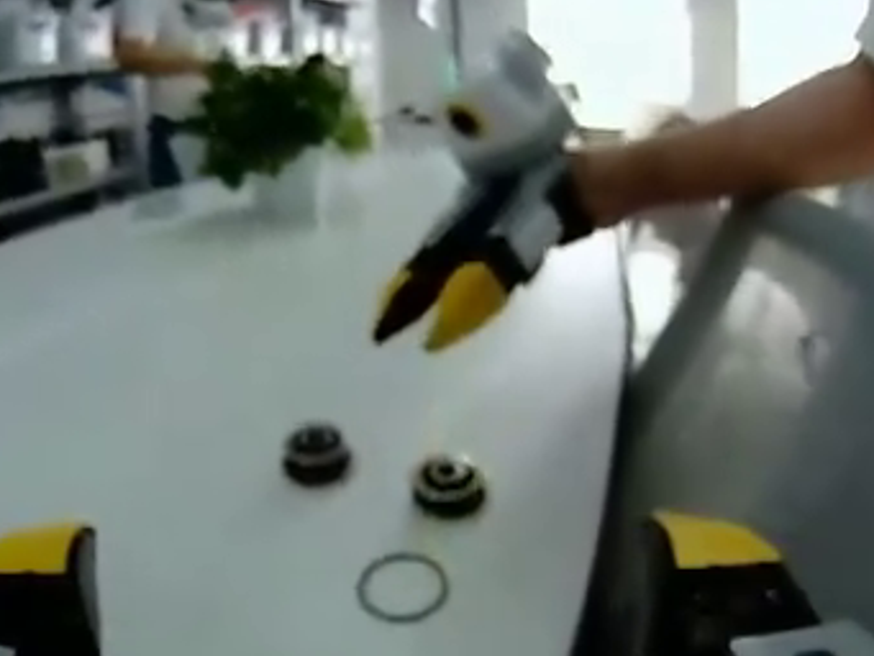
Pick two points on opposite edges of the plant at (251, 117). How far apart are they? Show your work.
Physical size ≈ 28.7 cm
Opposite edges: (197, 133), (350, 90)
Size in pixels = sqrt((350 - 197)^2 + (133 - 90)^2) = 159 px
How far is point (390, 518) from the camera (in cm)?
28.9
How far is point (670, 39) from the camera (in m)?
4.111
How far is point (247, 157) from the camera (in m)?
0.932
